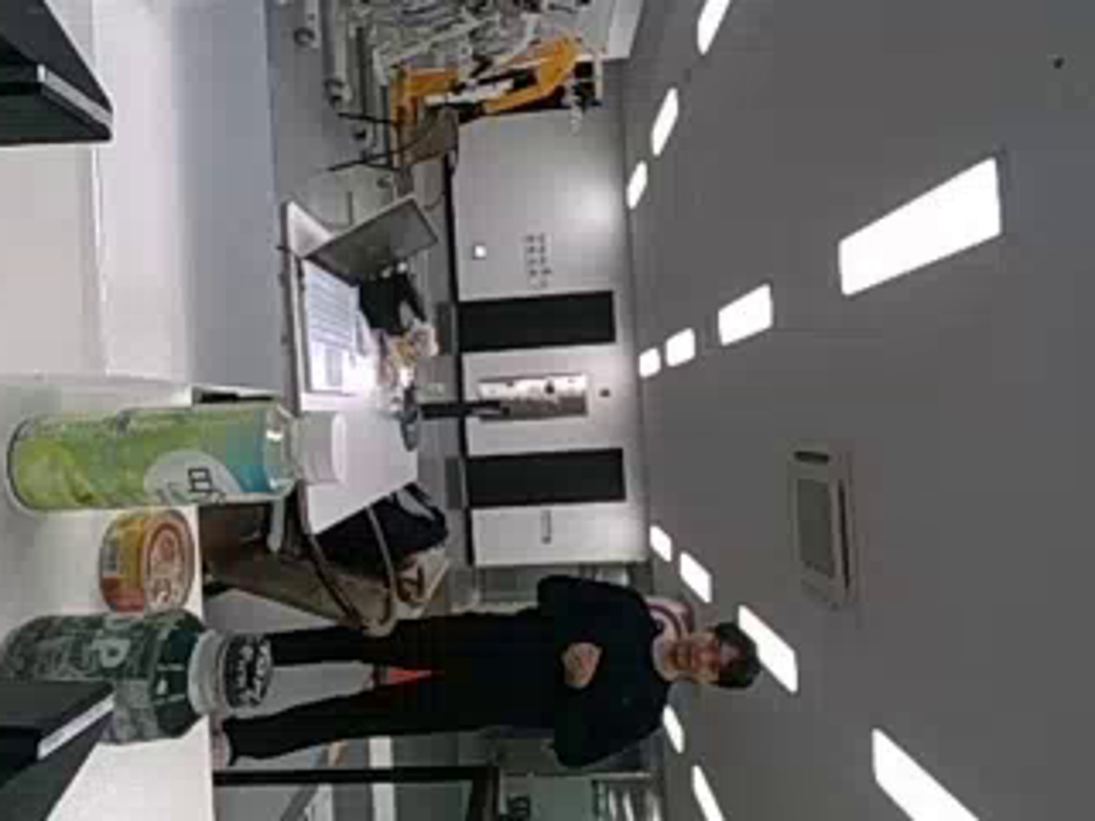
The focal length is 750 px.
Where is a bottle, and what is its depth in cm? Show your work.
Location: (210, 453)
Edge pixels: (7, 465), (342, 447)
Apparent size = √((342 - 7)² + (465 - 447)²) = 335 px
Physical size ≈ 18.0 cm
Distance = focal length × physical size / apparent size = 750 × 18.0 / 335 = 40.3 cm
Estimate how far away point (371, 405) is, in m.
1.815
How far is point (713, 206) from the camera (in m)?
5.778
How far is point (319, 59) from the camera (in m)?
4.416
